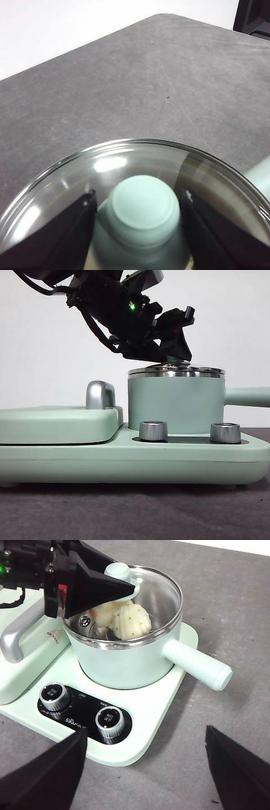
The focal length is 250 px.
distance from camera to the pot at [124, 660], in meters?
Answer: 0.300 m
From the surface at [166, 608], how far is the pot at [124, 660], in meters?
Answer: 0.108 m
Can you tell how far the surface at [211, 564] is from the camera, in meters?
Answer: 0.628 m
